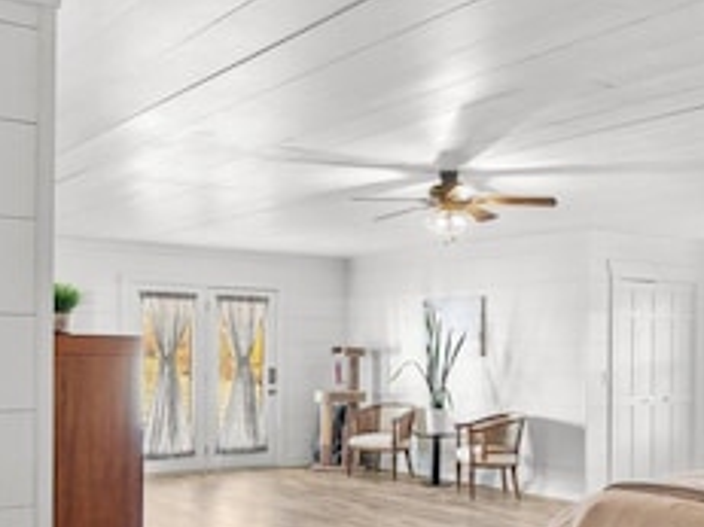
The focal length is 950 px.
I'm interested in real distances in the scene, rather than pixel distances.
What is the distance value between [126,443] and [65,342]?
0.47 m

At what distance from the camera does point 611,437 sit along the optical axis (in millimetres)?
8246

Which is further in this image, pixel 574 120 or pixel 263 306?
pixel 263 306

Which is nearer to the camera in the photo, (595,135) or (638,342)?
(595,135)

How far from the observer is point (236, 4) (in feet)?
10.2

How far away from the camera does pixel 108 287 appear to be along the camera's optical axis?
371 inches

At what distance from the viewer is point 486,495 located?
8394 mm

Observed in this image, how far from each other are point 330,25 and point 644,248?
6105 mm

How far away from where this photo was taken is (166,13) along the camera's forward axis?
3.21 metres

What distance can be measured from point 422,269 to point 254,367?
2125 millimetres

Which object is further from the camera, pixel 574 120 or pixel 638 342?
pixel 638 342

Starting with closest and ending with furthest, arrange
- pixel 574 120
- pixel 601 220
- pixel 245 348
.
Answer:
pixel 574 120, pixel 601 220, pixel 245 348

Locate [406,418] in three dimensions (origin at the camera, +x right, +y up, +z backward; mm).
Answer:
(548, -1572, -9363)

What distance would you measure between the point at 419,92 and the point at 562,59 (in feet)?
2.20

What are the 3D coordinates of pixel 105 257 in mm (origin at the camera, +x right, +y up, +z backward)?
(-2436, 28, -9448)

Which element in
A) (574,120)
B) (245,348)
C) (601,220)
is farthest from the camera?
(245,348)

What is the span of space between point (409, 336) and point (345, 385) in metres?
1.01

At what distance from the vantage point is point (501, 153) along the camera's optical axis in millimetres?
5299

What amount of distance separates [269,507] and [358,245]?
10.1ft

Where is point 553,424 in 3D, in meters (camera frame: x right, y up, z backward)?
(1.82, -1.48, -8.46)

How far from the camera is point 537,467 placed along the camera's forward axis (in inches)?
336

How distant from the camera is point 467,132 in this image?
4782 millimetres

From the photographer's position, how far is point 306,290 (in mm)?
10762
